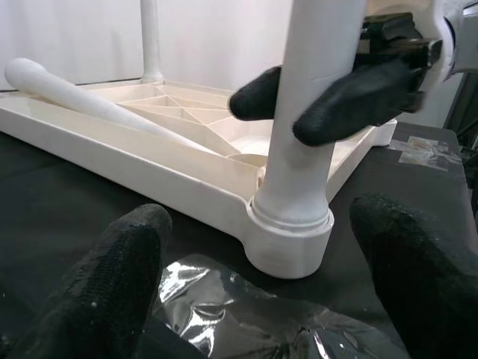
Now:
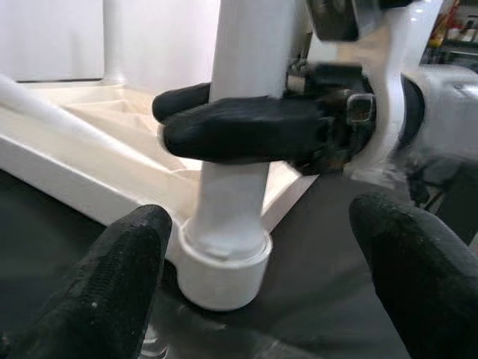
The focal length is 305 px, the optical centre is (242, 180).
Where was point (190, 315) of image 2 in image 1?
[243, 284]
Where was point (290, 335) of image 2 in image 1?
[341, 304]
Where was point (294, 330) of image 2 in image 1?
[345, 299]
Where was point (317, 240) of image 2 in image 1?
hidden
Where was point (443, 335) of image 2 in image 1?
on the gripper
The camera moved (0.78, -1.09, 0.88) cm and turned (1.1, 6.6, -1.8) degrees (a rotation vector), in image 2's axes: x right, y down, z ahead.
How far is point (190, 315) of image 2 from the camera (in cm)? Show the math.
Match in image 1: (243, 284)
Lens distortion: small
With the camera's turn undone = (243, 284) rotated by (-1.1, -6.6, 1.8) degrees = (204, 291)
Disparity in y = 291 - 315 = -24 px
Pixels from centre = 291 - 180 = 111 px
Depth = (focal length * move down - pixels from centre * move ahead) / disparity = (305 * (-1.09) - 111 * 0.88) / (-24) = (-332.45 - 97.68) / (-24) = -430.13 / (-24) = 17.9 cm
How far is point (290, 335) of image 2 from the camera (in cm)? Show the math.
Match in image 1: (341, 304)
Lens distortion: small
With the camera's turn undone = (341, 304) rotated by (-1.1, -6.6, 1.8) degrees = (300, 310)
Disparity in y = 310 - 335 = -25 px
Pixels from centre = 310 - 180 = 130 px
Depth = (focal length * move down - pixels from centre * move ahead) / disparity = (305 * (-1.09) - 130 * 0.88) / (-25) = (-332.45 - 114.4) / (-25) = -446.85 / (-25) = 17.9 cm
